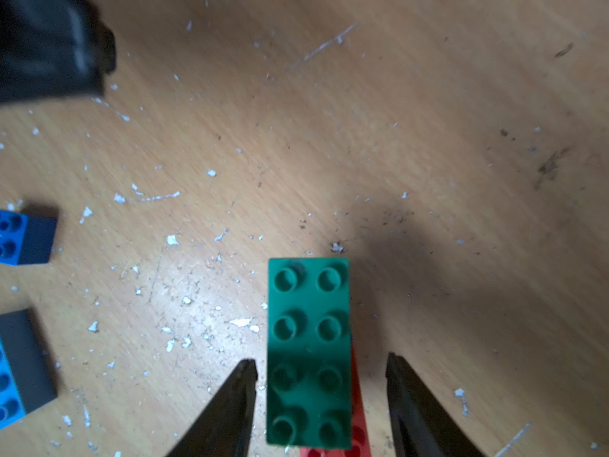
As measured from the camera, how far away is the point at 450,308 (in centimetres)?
16.4

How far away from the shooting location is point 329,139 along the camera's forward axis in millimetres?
178

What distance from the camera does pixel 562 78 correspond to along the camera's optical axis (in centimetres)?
16.6

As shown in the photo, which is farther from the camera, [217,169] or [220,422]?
[217,169]

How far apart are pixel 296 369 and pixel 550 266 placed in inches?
7.12

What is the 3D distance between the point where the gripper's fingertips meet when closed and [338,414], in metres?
0.017

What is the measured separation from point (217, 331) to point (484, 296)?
0.586 ft

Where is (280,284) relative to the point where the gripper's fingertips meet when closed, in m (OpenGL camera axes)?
(-0.012, 0.033, 0.010)

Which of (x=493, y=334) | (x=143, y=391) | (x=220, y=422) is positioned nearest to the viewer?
(x=220, y=422)

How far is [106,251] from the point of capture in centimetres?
19.0

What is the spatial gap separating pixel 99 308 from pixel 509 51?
0.333 metres

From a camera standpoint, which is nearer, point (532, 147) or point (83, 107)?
point (532, 147)

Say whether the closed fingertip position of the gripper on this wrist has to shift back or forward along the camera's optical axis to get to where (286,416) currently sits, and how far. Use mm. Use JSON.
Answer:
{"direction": "back", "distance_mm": 17}

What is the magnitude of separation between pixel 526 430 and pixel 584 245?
11.6cm

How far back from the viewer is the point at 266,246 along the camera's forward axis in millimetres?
178

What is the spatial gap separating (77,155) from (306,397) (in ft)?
0.745

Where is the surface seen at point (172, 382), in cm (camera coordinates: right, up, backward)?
(-9.0, -9.8, -18.0)

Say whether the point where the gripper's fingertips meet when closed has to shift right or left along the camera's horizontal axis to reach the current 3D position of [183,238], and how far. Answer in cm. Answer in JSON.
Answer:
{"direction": "left", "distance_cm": 9.0}

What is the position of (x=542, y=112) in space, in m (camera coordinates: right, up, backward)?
(0.161, 0.073, -0.166)

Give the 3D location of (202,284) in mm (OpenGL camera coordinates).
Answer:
(-70, -36, -181)

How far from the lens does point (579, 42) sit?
0.167m

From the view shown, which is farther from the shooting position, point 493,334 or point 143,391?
point 143,391

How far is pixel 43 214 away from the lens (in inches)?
7.72

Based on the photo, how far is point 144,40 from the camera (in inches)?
7.70

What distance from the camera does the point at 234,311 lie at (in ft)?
0.583

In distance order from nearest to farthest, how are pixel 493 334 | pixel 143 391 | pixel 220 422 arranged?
1. pixel 220 422
2. pixel 493 334
3. pixel 143 391

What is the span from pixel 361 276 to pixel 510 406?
120 millimetres
